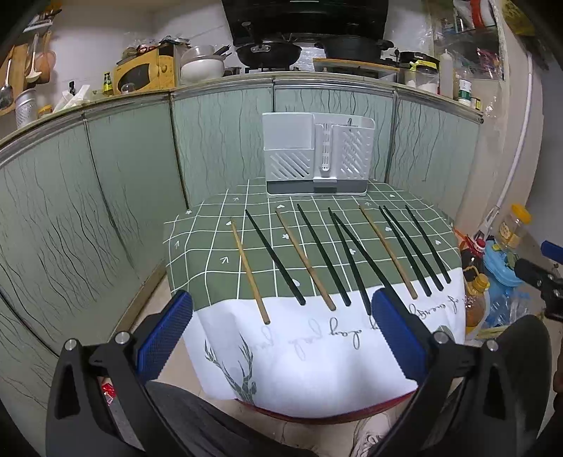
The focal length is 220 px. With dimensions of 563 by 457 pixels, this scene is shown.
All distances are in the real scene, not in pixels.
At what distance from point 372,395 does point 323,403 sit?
0.161ft

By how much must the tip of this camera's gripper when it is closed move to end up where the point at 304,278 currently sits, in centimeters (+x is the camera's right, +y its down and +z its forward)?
(3.2, 2.7, 15.5)

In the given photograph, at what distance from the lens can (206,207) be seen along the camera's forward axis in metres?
0.437

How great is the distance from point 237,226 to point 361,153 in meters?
0.305

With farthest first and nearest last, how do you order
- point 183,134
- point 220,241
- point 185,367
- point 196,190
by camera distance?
point 196,190 > point 183,134 > point 185,367 > point 220,241

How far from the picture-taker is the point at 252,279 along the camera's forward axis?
283 millimetres

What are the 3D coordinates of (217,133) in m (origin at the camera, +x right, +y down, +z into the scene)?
(-0.257, -0.406, 0.788)

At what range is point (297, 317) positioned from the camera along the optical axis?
0.233 m

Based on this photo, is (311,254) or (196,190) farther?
(196,190)

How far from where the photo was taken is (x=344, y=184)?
0.471 m

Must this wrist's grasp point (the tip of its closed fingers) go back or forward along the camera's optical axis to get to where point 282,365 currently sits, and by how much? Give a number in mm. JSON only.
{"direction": "forward", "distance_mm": 63}

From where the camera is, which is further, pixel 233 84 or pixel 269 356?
pixel 233 84

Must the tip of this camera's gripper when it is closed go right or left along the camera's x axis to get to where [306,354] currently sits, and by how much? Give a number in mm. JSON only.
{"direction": "right", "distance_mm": 26}

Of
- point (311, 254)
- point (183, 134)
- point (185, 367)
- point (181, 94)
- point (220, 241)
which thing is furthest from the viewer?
point (183, 134)

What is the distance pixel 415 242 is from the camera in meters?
0.344

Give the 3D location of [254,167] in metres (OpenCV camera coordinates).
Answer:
(-0.108, -0.270, 0.855)

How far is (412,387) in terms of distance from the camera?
14.8cm

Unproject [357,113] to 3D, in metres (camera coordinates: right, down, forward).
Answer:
(0.279, -0.435, 0.668)

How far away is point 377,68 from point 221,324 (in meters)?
1.092

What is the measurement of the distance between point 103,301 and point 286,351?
66.0 cm

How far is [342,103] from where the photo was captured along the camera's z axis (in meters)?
0.656

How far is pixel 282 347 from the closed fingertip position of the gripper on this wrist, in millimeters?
114

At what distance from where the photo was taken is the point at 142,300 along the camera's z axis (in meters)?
0.707

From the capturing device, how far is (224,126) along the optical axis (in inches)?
30.31

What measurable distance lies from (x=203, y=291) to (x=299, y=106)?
704mm

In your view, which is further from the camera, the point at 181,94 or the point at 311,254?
the point at 181,94

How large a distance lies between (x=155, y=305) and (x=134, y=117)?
0.733 meters
